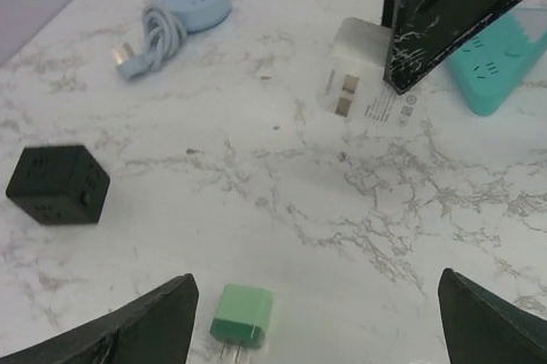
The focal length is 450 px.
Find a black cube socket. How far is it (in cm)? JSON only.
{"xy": [58, 184], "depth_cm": 40.3}
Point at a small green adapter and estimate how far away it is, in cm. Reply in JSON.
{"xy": [244, 307], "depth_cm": 36.7}
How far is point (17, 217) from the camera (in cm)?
46.2
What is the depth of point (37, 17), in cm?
60.5
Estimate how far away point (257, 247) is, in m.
0.423
